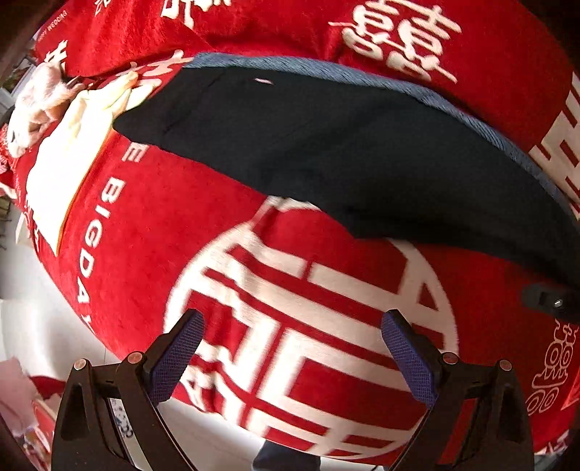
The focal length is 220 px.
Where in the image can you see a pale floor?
(33,326)

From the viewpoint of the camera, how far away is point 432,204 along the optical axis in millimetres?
159

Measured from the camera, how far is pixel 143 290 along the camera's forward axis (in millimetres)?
176

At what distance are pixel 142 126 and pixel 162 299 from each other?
0.682ft

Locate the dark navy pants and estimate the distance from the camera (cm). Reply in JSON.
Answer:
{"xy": [344, 152], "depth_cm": 18.0}

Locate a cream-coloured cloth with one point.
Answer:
(69,163)

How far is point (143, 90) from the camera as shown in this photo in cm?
24.6

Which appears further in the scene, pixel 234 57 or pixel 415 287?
pixel 234 57

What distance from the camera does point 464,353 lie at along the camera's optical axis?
13.2cm

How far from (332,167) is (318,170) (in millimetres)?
12

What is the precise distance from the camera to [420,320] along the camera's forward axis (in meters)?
0.14

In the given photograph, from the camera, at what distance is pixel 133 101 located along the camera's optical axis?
24.4 cm

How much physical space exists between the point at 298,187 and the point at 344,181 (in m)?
0.04

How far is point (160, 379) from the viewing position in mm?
62

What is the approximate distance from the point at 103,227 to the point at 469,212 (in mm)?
387

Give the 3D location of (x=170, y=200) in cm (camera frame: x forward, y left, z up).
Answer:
(19.3, 11.9, 4.4)

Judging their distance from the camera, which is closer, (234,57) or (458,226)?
(458,226)

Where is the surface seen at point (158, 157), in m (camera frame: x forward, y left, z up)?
(0.206, 0.151, 0.100)

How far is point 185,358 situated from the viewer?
0.280 ft
